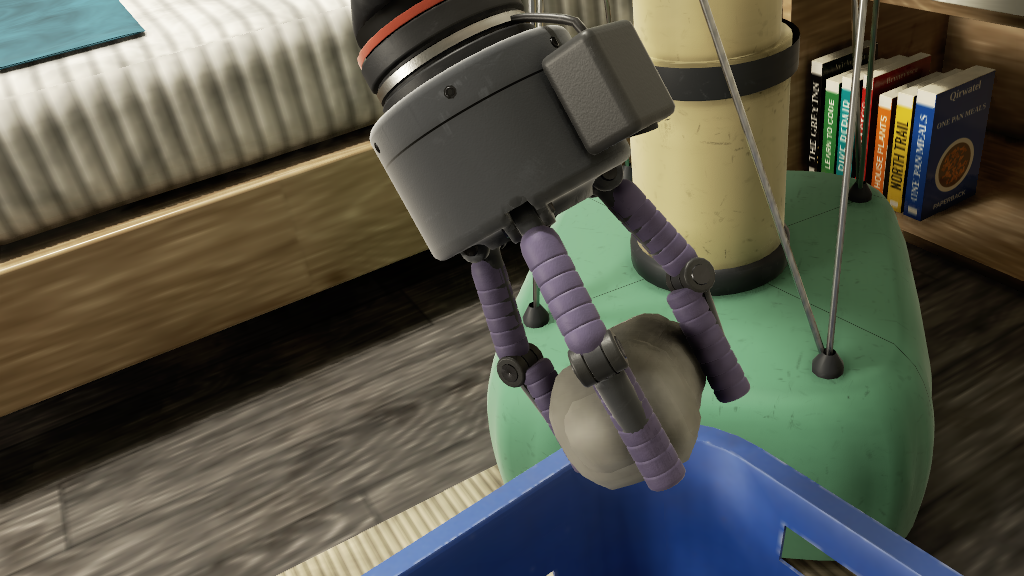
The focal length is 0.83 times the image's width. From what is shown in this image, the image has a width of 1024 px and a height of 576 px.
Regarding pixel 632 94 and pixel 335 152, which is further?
pixel 335 152

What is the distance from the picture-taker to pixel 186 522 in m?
1.01

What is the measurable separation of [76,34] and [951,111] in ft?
3.89

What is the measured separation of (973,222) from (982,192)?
10.1 centimetres

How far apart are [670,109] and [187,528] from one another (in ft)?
2.97

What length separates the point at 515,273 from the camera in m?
1.38

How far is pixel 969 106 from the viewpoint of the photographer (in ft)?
4.08

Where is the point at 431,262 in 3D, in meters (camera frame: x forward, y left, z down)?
(1.448, 0.137, -0.043)

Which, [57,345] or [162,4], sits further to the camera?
[162,4]

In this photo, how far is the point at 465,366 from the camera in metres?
1.19

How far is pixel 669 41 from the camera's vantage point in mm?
783

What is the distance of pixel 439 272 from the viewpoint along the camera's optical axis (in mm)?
1417

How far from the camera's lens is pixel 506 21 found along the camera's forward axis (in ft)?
0.95

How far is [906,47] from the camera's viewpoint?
4.882 ft

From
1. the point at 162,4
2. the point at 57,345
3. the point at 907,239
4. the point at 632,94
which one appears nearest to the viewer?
the point at 632,94

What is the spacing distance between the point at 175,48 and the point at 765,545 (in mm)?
833

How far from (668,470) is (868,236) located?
0.77m

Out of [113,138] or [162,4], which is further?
[162,4]

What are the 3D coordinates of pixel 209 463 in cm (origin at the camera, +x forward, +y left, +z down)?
(109.4, 38.8, 22.5)

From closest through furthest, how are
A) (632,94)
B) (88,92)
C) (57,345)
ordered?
(632,94) < (88,92) < (57,345)

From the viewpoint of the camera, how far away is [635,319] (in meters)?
0.34

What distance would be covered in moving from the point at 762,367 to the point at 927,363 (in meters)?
0.18

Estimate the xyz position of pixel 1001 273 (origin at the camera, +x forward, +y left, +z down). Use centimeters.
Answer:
(116.8, -67.0, -2.0)
